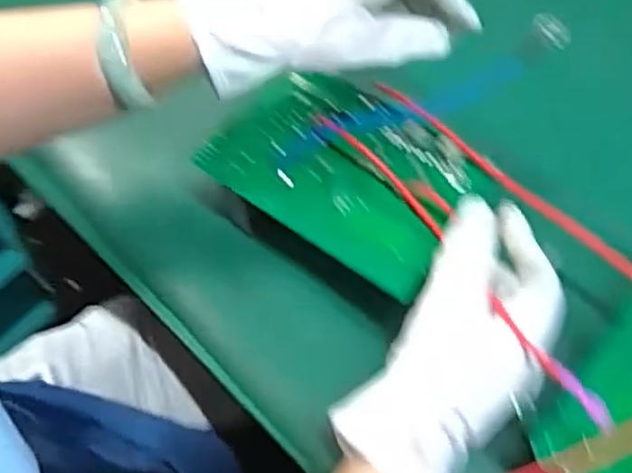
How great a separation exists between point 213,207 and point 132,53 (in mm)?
129

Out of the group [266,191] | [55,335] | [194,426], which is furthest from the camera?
[55,335]

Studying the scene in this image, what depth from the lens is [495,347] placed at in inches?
13.74

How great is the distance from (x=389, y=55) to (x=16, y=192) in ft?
1.639

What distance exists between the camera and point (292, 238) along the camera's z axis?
0.461 m

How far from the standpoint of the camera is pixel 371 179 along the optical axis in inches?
16.20

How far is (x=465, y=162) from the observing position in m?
0.410

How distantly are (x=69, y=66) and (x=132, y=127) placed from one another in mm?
99

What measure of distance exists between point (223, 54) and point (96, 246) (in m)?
0.186

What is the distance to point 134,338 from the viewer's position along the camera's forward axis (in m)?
0.532

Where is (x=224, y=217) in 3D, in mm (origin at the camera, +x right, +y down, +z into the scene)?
(-61, -14, 472)

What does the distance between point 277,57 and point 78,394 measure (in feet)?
0.946

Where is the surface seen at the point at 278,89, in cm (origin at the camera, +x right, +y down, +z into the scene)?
(-2.5, -9.9, 45.4)

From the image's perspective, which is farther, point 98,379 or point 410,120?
point 98,379

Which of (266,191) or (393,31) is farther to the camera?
(266,191)

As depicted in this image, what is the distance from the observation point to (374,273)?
15.31 inches

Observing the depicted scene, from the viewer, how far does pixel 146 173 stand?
0.486 metres

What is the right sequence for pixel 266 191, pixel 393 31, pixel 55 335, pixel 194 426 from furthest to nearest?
pixel 55 335 → pixel 194 426 → pixel 266 191 → pixel 393 31

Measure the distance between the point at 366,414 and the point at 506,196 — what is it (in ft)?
0.491

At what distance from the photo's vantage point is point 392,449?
1.109 ft

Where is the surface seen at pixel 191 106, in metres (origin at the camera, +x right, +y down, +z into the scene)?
(-0.086, -0.091, 0.477)

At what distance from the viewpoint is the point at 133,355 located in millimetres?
524

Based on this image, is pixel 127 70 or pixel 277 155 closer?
pixel 127 70
